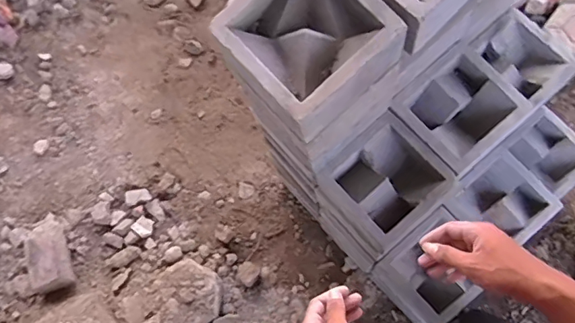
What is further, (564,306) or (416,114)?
(416,114)

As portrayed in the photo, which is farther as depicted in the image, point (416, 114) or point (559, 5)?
point (559, 5)

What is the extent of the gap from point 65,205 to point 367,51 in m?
1.256

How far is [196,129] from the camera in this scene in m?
1.650

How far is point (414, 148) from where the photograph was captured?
0.951 metres

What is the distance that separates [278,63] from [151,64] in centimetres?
111.1

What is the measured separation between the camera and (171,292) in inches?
55.74

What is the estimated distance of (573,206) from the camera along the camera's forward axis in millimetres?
1432

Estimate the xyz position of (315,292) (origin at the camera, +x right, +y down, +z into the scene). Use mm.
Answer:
(87, 406, 1467)

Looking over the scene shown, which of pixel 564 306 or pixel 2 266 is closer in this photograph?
pixel 564 306

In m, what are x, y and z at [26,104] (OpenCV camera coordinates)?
(-0.864, -0.178, 1.716)

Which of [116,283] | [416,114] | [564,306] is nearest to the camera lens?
[564,306]

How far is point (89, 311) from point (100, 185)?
1.485 ft

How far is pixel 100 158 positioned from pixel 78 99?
229 millimetres

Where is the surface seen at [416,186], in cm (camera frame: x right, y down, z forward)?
(26.7, 5.5, 99.6)

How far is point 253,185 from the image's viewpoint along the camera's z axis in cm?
158.2

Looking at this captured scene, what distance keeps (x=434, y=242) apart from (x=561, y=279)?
0.483ft

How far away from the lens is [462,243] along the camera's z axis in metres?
0.556

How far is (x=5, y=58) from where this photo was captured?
1.767m

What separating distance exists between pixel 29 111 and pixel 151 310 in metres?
0.811

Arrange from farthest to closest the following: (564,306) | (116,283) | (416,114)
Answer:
(116,283)
(416,114)
(564,306)

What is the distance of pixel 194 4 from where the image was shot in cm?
174.6

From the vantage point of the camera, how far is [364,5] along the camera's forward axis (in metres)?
0.698
